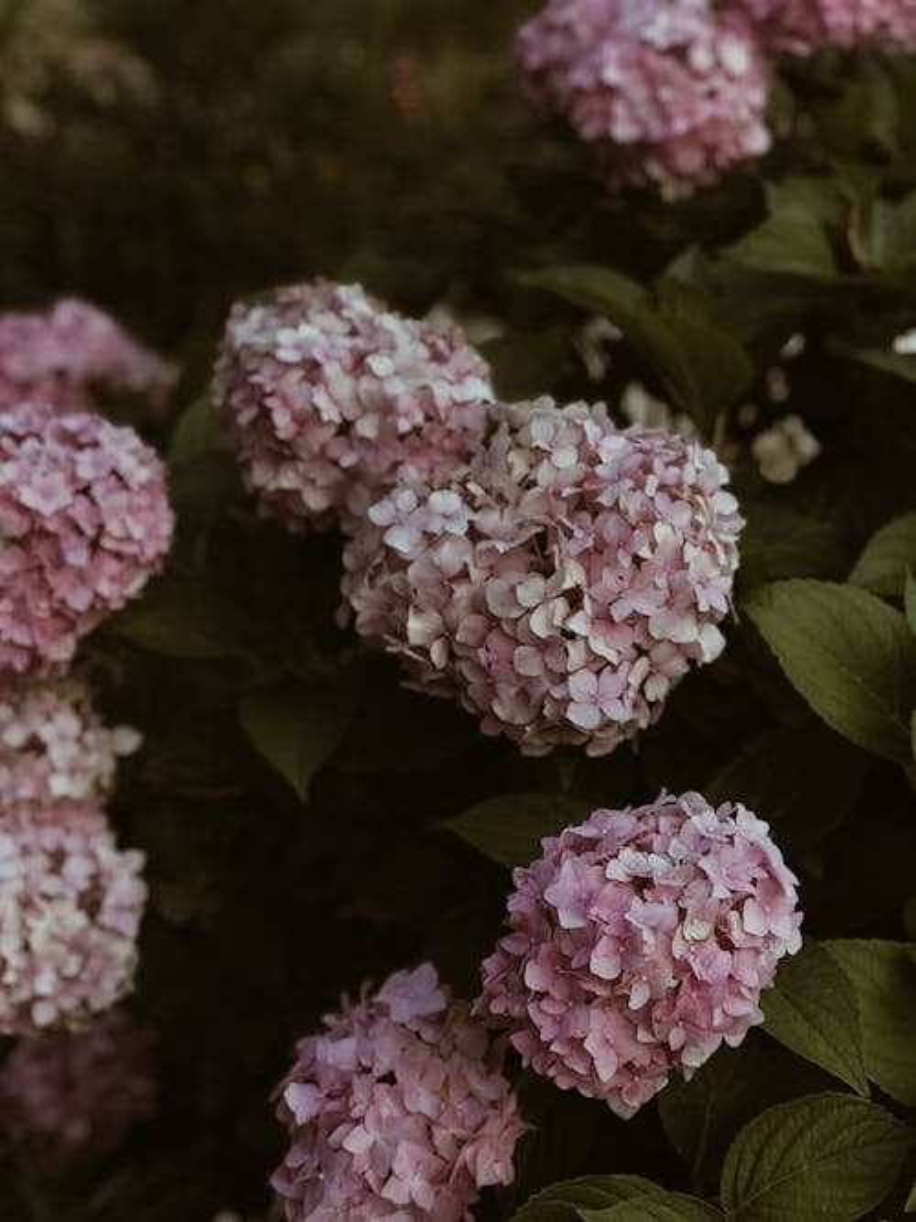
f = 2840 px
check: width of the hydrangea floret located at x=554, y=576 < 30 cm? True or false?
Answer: true
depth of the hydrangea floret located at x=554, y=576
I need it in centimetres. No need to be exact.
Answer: about 114 cm
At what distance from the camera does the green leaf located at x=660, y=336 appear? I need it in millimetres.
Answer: about 1316 mm
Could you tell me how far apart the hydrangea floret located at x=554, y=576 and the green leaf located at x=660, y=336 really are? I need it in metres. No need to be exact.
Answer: about 0.22 m
